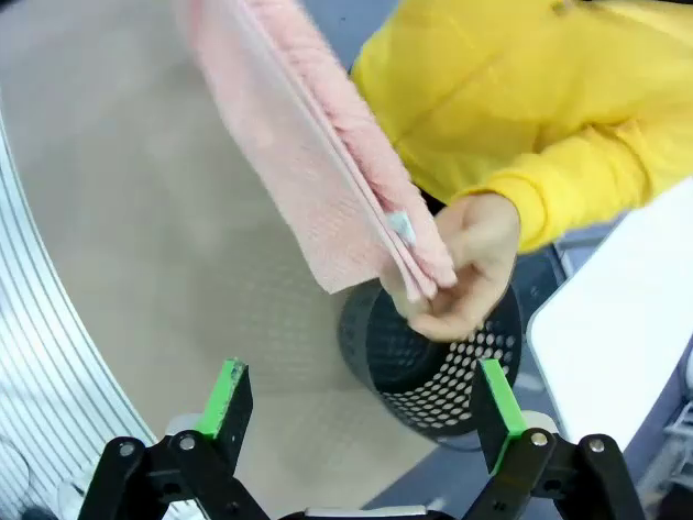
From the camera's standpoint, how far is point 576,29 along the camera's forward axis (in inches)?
13.40

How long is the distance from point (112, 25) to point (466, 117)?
0.648 m

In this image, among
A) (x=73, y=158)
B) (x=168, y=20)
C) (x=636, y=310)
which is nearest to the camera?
(x=73, y=158)

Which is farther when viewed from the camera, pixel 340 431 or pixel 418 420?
pixel 340 431

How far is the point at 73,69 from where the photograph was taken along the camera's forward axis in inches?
20.87

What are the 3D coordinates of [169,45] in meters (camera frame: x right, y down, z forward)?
(-0.312, -0.382, 0.588)

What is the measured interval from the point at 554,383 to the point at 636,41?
736mm

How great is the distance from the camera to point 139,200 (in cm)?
56.1

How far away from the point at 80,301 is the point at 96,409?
0.847 feet

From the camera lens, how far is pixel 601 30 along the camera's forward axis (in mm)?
324

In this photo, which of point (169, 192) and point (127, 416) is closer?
point (169, 192)

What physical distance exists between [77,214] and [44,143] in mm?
150

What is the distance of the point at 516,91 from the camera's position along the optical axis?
45.4cm

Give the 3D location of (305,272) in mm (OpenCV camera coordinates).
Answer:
(-66, 19, 636)

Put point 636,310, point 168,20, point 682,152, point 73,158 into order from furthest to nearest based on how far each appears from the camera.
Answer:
point 636,310, point 168,20, point 73,158, point 682,152

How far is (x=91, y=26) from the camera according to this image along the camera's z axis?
541mm

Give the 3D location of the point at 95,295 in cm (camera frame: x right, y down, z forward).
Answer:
(-38.7, 5.2, 52.8)

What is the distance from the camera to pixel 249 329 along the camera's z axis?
60.0 cm

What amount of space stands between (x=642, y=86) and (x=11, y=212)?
0.987 m

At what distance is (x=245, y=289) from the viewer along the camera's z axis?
1.981 ft

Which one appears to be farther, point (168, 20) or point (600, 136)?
point (168, 20)

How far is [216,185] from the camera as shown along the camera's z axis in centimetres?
60.1

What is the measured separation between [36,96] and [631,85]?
2.936 feet
